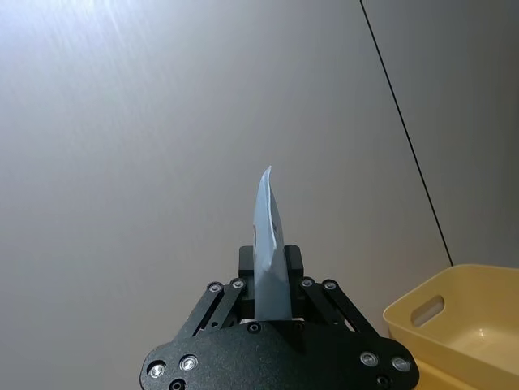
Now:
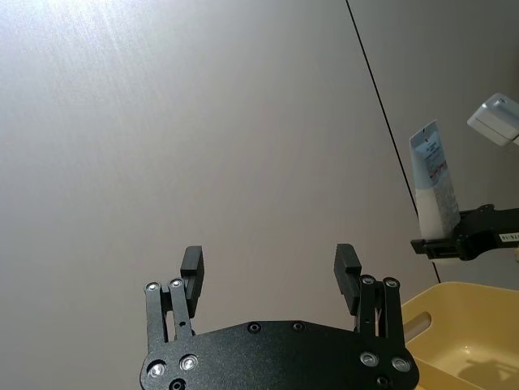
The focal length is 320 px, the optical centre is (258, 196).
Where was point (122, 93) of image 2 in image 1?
[124, 79]
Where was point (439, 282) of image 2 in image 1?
[451, 264]
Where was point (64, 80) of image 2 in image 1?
[64, 68]
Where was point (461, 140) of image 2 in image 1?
[470, 120]
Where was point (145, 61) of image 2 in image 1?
[145, 46]
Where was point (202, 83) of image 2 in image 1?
[204, 67]
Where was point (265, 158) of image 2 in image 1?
[271, 142]
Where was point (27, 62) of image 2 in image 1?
[25, 50]
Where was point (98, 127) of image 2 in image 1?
[100, 116]
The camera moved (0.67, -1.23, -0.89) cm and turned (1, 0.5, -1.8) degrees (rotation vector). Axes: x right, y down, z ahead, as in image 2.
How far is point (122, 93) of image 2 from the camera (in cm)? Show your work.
Same point in image 1: (124, 79)
Lens distortion: small
Without the rotation = (124, 79) rotated by (-1, -0.5, 1.8) degrees = (125, 81)
Shift in y = 81 - 93 = -12 px
Pixels from centre = 81 - 196 = -115 px
Depth = (focal length · move down - pixels from centre · move ahead) / shift = (320 · (-1.23) - (-115) · (-0.89)) / (-12) = (-393.6 - 102.35) / (-12) = -495.95 / (-12) = 41.3 cm
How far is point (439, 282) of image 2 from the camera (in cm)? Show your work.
Same point in image 1: (451, 264)
Lens distortion: small
Without the rotation = (451, 264) rotated by (-1, -0.5, 1.8) degrees = (446, 275)
Shift in x = 446 - 439 = 7 px, too small to triangulate
Estimated depth ≈ 57.6 cm
